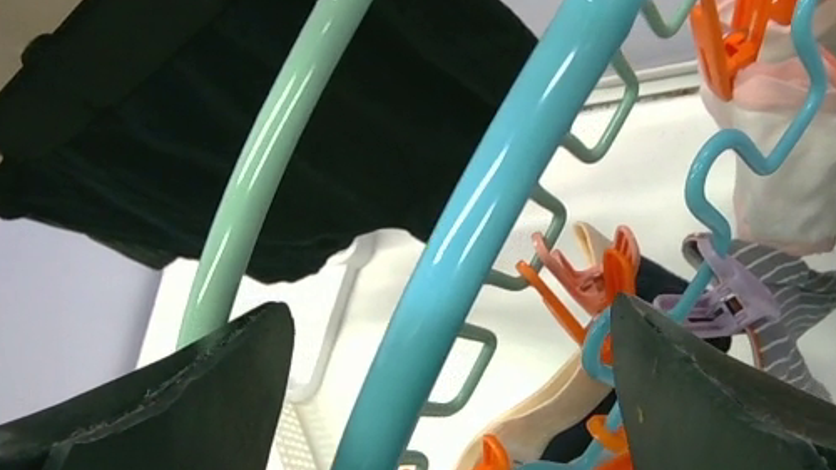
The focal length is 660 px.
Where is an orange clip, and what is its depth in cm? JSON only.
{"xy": [728, 54], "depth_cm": 26.2}
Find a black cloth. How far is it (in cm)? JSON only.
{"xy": [122, 121], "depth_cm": 33.5}
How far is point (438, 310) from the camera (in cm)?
10.0
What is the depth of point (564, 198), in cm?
66.9
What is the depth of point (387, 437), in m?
0.105
